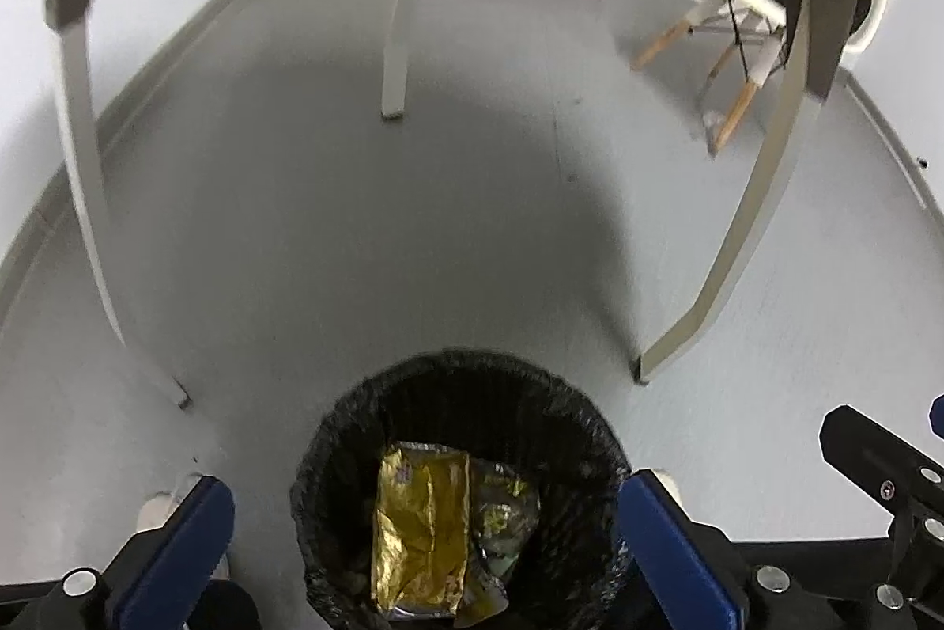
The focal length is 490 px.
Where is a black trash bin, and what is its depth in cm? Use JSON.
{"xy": [483, 403], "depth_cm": 42.6}
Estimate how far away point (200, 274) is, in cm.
68.4
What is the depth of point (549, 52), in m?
1.075
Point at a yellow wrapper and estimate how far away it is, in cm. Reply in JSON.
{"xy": [421, 542], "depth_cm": 41.8}
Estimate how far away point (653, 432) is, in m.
0.639
